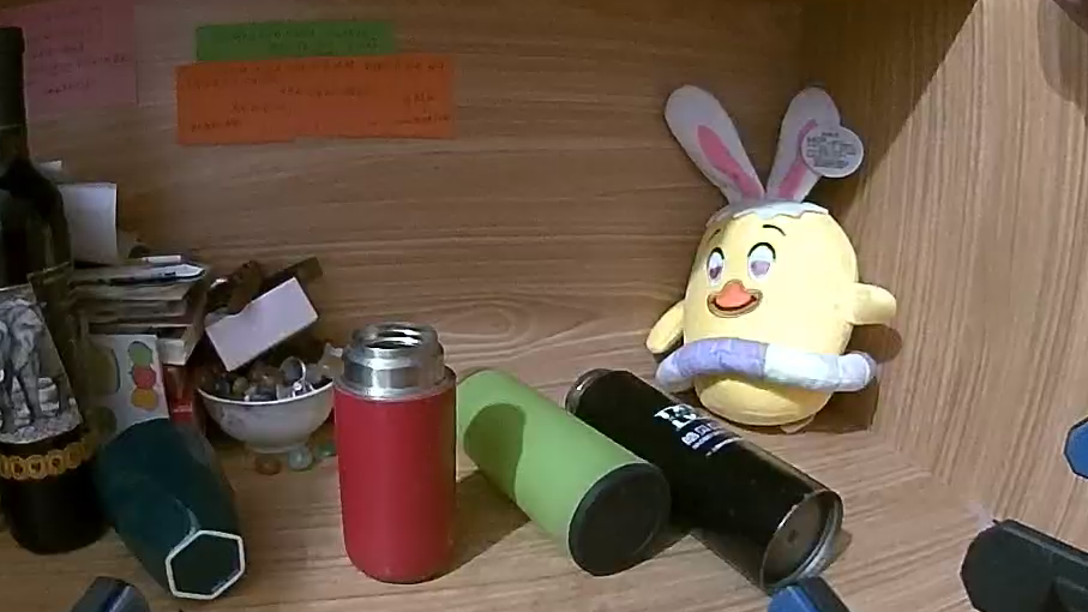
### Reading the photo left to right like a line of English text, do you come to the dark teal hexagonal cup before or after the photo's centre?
before

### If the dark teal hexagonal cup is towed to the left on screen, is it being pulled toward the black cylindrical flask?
no

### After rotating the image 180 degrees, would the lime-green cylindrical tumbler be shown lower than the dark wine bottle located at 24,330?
no

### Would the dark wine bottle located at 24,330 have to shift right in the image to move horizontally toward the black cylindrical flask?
yes

